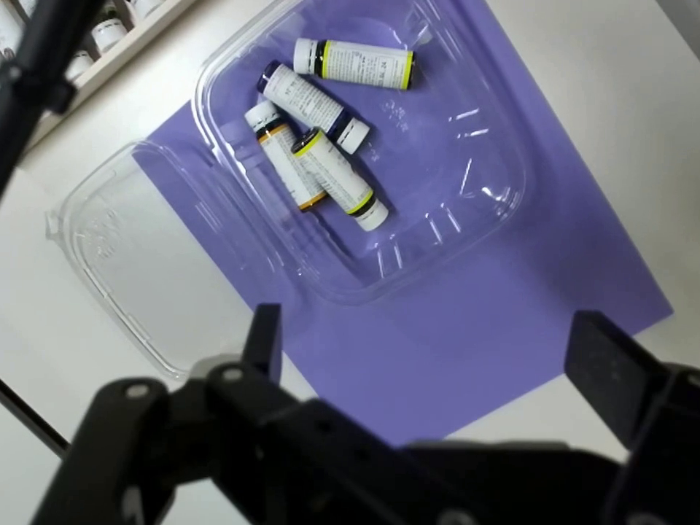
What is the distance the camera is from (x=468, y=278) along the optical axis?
401mm

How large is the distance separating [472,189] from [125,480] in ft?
1.096

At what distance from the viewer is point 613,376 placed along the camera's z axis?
0.138m

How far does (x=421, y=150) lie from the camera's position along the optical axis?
377 millimetres

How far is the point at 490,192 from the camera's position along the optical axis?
38.2 centimetres

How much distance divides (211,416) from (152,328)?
348 millimetres

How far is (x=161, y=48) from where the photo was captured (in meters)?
0.369

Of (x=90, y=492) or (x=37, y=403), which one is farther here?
(x=37, y=403)

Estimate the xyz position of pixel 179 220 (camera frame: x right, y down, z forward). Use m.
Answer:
(-0.130, -0.032, 0.403)

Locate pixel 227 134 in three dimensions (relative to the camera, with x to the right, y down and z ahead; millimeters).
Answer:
(-88, -91, 378)

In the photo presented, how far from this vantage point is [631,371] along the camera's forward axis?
0.131 meters

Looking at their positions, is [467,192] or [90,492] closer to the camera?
[90,492]

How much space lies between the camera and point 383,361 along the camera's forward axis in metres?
0.425

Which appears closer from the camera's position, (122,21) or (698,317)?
(122,21)

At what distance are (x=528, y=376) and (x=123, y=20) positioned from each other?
0.391 meters

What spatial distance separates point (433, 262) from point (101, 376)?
295 millimetres

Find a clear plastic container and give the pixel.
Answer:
(434,164)

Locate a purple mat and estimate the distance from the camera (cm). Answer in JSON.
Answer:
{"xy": [434, 364], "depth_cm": 42.2}

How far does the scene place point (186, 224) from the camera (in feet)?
1.323
